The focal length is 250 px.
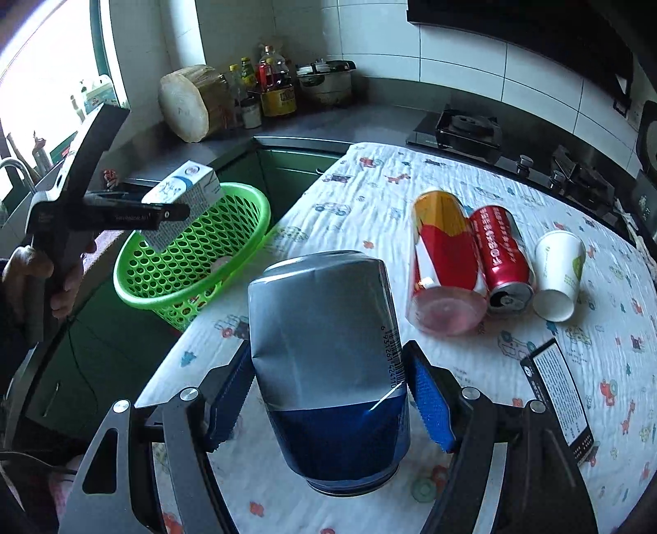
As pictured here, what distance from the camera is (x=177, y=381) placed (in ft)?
0.64

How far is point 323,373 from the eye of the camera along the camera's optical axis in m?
0.10

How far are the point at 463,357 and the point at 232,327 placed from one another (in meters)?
0.22

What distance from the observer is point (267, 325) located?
10.2 cm

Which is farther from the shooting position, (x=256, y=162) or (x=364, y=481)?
(x=256, y=162)

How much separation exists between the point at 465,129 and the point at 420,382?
2.433ft

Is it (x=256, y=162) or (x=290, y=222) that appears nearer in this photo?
(x=290, y=222)

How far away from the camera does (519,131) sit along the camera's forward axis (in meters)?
0.61

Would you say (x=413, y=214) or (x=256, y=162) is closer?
(x=413, y=214)

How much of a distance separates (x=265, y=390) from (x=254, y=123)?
863mm

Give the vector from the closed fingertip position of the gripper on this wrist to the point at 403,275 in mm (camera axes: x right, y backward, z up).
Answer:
(77, -124, 41)

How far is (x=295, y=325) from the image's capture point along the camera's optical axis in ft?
0.33

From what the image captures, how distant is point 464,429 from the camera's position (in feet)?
0.20

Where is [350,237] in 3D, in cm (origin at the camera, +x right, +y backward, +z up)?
(2.7, -29.6, 5.0)

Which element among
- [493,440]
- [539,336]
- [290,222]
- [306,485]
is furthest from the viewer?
[290,222]

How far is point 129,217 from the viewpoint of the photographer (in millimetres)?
148

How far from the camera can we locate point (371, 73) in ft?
2.48

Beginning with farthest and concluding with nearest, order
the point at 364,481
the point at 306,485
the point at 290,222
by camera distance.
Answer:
the point at 290,222
the point at 306,485
the point at 364,481

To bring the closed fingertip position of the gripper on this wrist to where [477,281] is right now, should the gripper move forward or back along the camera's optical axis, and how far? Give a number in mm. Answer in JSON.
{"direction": "forward", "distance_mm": 32}

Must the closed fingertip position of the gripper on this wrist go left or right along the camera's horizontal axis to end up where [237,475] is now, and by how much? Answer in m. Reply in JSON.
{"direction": "left", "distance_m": 0.071}

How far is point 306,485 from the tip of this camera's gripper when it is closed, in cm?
11.5

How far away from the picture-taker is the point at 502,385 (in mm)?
167

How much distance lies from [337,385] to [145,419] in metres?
0.07

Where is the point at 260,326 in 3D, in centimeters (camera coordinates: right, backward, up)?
(-2.8, -10.3, -2.0)

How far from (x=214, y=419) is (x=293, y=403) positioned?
0.04 metres

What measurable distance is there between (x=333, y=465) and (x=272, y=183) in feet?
2.63

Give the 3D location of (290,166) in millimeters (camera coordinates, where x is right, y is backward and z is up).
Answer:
(-110, -679, 328)
